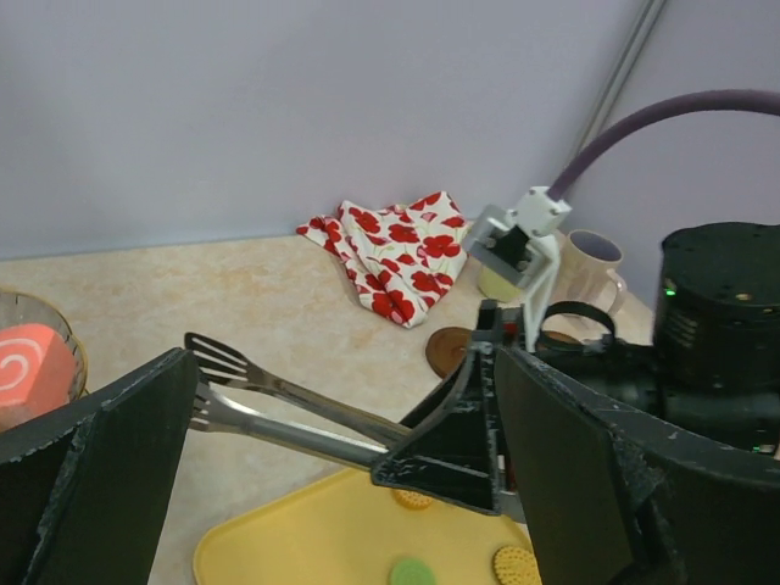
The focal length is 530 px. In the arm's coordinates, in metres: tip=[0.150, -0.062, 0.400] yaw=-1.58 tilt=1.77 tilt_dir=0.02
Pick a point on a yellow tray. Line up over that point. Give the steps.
Yellow tray: pixel (326, 536)
Spot straight below the gripper: below the picture
Offset right in the picture ~ 0.048 m
Offset up in the picture ~ 0.143 m
Picture right, in the arm's axes = (cos(yaw), sin(yaw)) = (cos(-1.58), sin(-1.58)) = (-0.009, -1.000)
Picture up, in the arm's axes = (-sin(yaw), cos(yaw)) = (1.000, -0.009)
Move = offset right * picture right + offset up * picture up = 0.048 * (-0.009, -1.000) + 0.143 * (1.000, -0.009) = (0.143, -0.049) m
Goal = tip + move = (0.150, -0.062) + (0.143, -0.049) = (0.293, -0.111) m
Length of the move = sqrt(0.143**2 + (-0.049)**2) = 0.151 m
Lined up before moving (within 0.02 m)? 0.151 >= 0.02, so no
